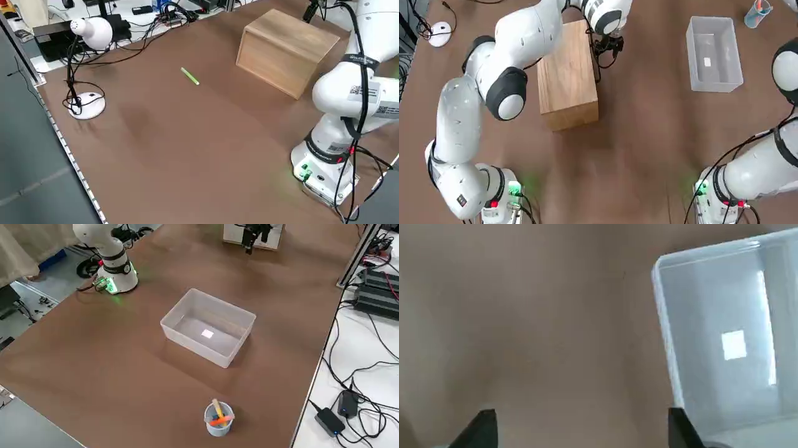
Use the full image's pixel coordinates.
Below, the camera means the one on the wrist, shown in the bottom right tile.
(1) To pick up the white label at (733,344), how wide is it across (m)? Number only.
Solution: 0.036
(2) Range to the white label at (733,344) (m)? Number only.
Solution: 0.476
